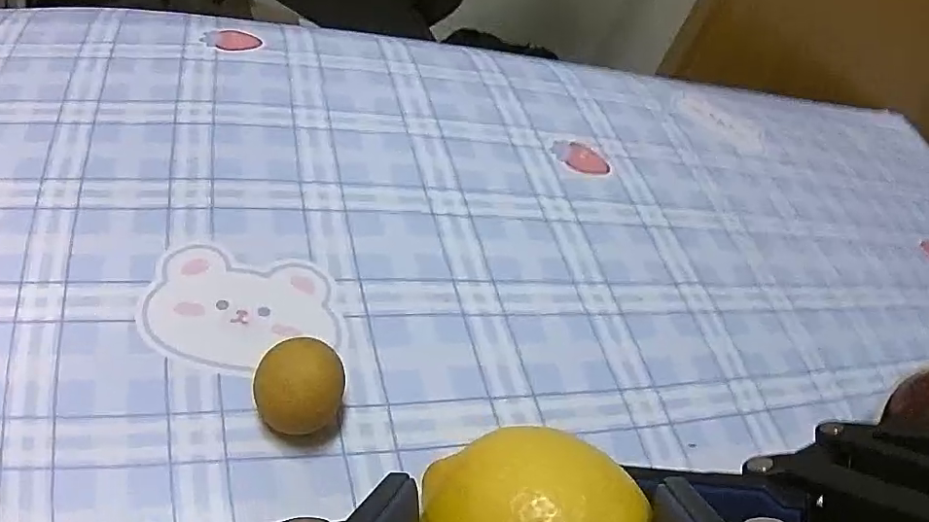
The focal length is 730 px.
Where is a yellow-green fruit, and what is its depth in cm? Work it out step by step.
Pixel: (300, 380)
Endpoints: (299, 337), (299, 435)
Apparent size = 435 - 337 = 98 px
Real size ≈ 2.6 cm
Distance from the camera = focal length · real size / apparent size = 730 · 2.6 / 98 = 19.4 cm
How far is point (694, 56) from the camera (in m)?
0.618
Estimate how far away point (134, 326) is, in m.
0.198
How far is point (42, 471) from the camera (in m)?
0.158
